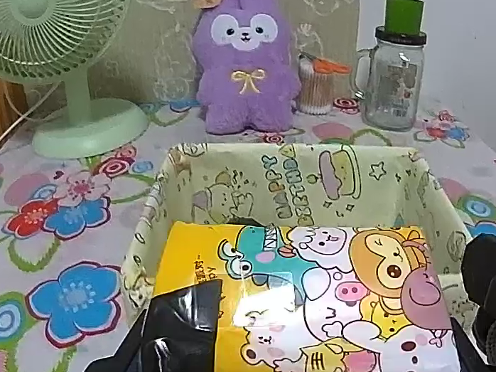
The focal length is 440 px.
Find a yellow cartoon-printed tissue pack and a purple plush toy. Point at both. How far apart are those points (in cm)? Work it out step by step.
Yellow cartoon-printed tissue pack: at (266, 323), depth ~ 9.5 cm
Purple plush toy: at (242, 38), depth ~ 54.8 cm
Offset across the image ~ 25.3 cm
Depth offset = 54.8 - 9.5 = 45.3 cm
Straight-line distance = sqrt(offset across the image**2 + depth offset**2) = sqrt(25.3**2 + 45.3**2) = 51.9 cm
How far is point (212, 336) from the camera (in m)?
0.093
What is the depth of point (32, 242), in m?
0.365
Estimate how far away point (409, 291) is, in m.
0.103
